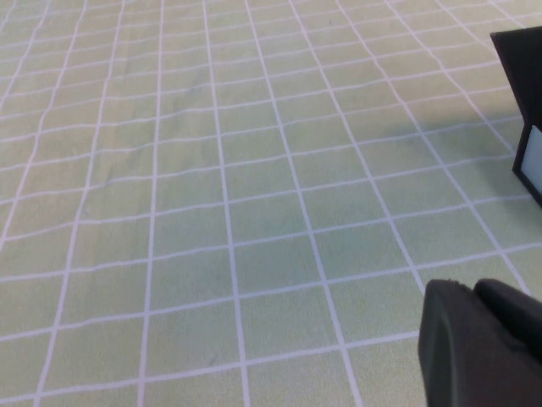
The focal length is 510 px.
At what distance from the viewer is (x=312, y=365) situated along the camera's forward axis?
0.237 meters

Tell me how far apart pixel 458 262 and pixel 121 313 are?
0.180m

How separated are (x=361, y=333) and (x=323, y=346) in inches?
0.77

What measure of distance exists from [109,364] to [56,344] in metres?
0.033

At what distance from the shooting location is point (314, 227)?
304 millimetres

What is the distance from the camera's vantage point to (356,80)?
42.7cm

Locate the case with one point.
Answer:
(520, 101)

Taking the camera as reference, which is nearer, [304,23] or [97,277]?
[97,277]

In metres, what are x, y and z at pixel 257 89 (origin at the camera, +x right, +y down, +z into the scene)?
(-0.008, -0.102, 0.433)

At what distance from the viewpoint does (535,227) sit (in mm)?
285

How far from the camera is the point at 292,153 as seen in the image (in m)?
0.361

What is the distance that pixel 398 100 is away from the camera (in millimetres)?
396

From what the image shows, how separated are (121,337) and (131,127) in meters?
0.199

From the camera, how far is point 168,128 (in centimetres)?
40.1

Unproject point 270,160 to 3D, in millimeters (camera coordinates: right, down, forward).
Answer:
(2, -35, 357)

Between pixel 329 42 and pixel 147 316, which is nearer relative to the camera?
pixel 147 316

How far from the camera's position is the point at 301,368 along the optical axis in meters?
0.237

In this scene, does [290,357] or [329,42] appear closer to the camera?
[290,357]
